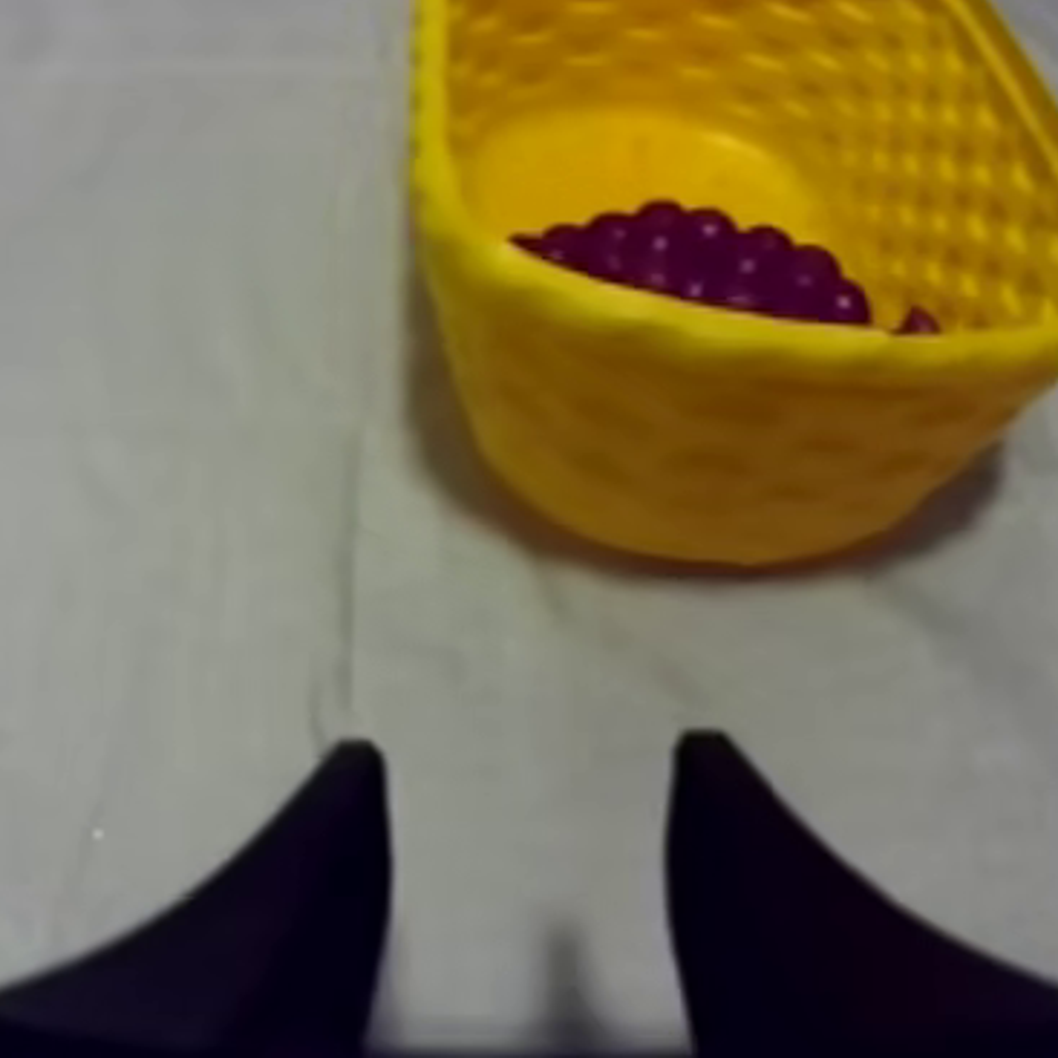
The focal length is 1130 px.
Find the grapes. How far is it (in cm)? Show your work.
Location: (707, 258)
Edge pixels: (580, 225), (865, 296)
Size in pixels = sqrt((865 - 580)^2 + (296 - 225)^2) = 294 px
Physical size: about 8.3 cm
Distance = focal length * physical size / size in pixels = 1130 * 8.3 / 294 = 31.9 cm
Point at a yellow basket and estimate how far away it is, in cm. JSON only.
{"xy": [782, 436], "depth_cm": 23.6}
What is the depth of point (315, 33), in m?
0.405
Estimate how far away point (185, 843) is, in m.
0.239
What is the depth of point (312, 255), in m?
0.341
